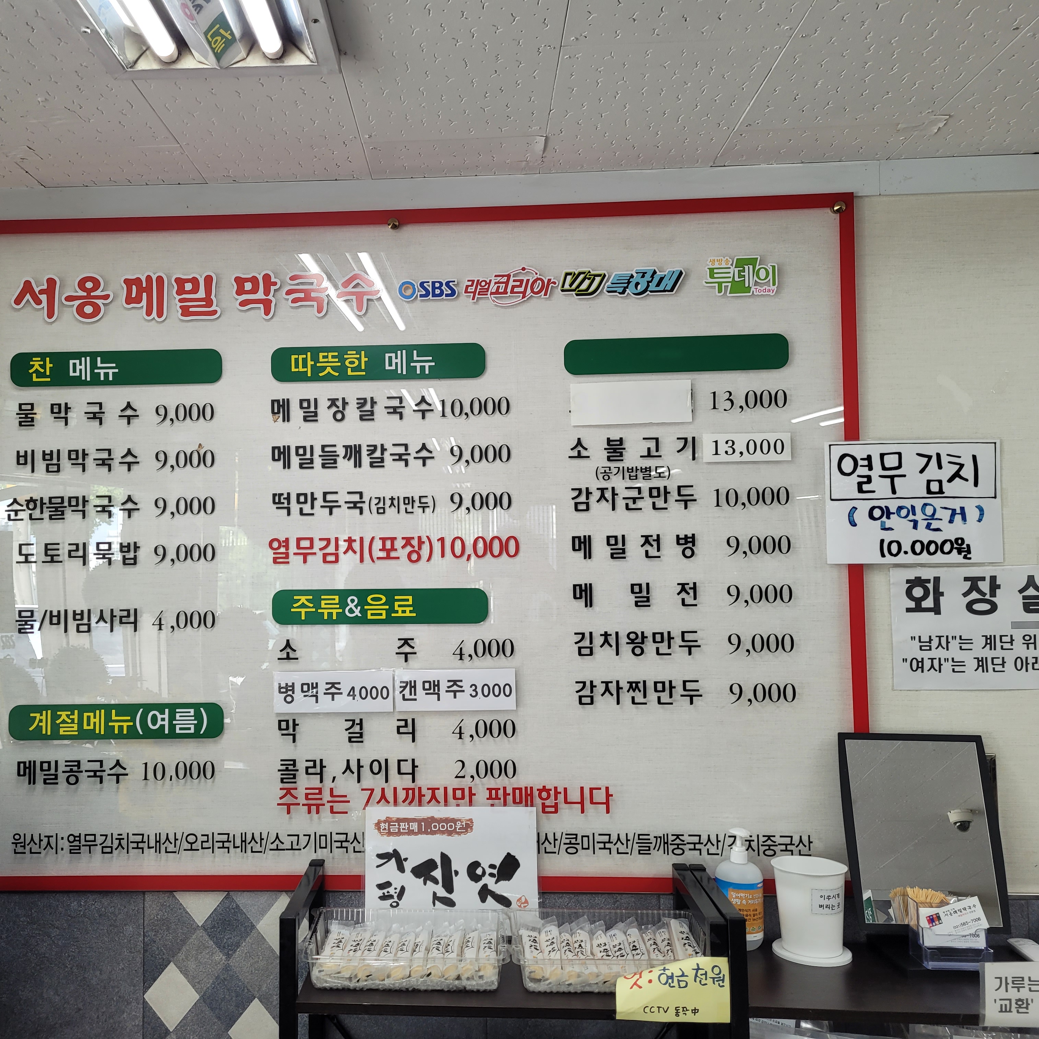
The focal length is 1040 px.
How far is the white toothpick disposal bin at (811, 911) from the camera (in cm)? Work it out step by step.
Opposite edges: (811, 856), (811, 965)
Real size ≈ 18.0 cm
Size in the image = 965 - 856 = 109 px
Distance = focal length · real size / size in the image = 1040 · 18.0 / 109 = 171.7 cm
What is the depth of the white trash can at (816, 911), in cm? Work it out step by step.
Opposite edges: (811, 856), (811, 965)
Real size ≈ 18.1 cm
Size in the image = 965 - 856 = 109 px
Distance = focal length · real size / size in the image = 1040 · 18.1 / 109 = 172.7 cm
